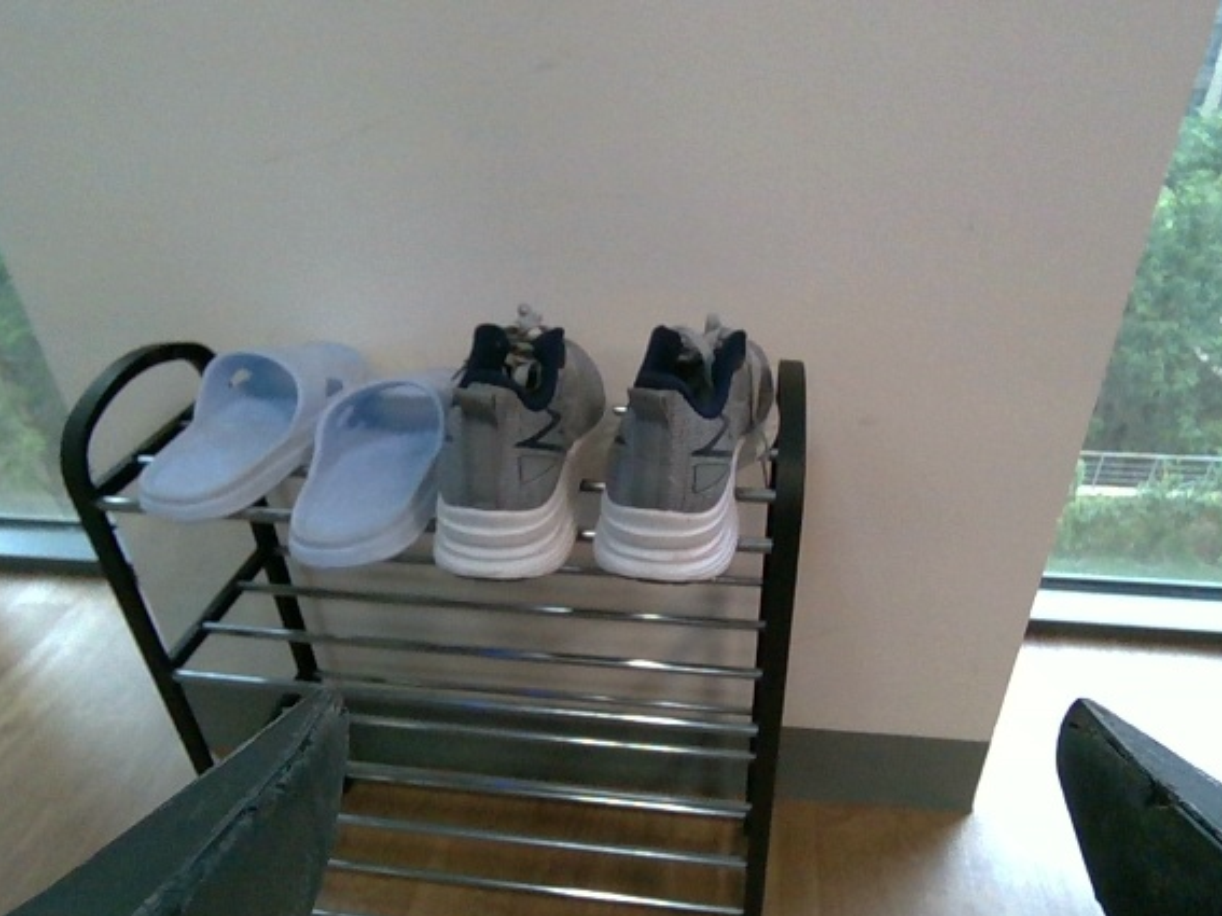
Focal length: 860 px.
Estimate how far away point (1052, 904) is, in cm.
87.9
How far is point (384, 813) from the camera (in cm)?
97.6
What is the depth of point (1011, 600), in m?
0.73
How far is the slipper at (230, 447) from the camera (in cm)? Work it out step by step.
Physical span ≈ 14.2 cm
Edge pixels: (177, 520), (306, 345)
Apparent span = √((306 - 177)² + (520 - 345)²) = 217 px
Depth = focal length · physical span / apparent span = 860 · 14.2 / 217 = 56.3 cm
